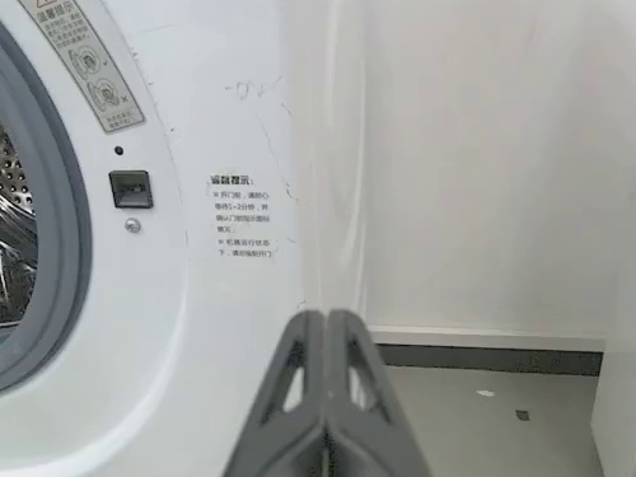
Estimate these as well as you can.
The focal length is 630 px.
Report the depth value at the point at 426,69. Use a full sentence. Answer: The distance between the lens and the point at 426,69 is 79.4 cm.
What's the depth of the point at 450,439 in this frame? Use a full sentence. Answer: The distance between the lens and the point at 450,439 is 83.1 cm.
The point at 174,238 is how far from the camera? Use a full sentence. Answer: The range from the camera to the point at 174,238 is 36.6 cm.
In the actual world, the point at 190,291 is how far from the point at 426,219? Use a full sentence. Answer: The direct distance between the point at 190,291 and the point at 426,219 works out to 56.4 cm.
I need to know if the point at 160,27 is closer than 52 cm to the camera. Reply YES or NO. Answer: YES
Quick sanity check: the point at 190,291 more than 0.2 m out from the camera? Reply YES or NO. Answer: YES
